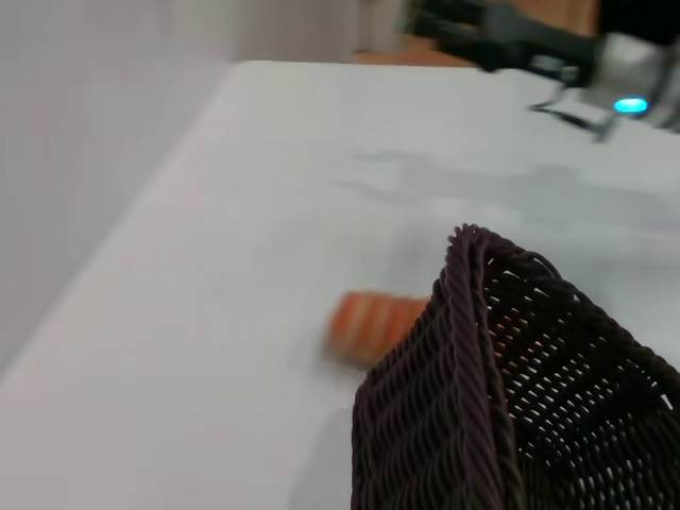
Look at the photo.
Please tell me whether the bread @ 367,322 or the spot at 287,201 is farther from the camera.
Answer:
spot at 287,201
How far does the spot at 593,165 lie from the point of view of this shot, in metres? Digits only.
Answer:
0.796
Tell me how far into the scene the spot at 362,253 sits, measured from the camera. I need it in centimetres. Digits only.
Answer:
69.2
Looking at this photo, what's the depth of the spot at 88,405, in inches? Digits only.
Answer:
22.0
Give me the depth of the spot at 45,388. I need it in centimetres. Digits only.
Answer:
57.3
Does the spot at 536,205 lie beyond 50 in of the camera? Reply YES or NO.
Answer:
NO.
